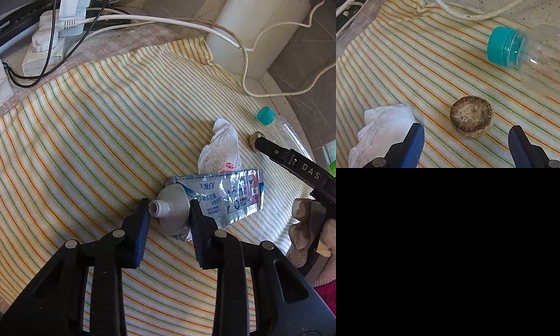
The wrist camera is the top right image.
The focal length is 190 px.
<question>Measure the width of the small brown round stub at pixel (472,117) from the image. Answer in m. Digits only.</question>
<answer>0.033</answer>
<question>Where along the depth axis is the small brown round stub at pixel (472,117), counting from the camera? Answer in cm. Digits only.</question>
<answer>13.1</answer>
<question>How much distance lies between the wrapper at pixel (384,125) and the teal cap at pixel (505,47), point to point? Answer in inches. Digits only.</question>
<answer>4.7</answer>
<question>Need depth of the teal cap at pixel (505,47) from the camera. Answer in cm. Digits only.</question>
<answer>13.7</answer>
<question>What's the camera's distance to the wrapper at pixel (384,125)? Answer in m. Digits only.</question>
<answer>0.144</answer>
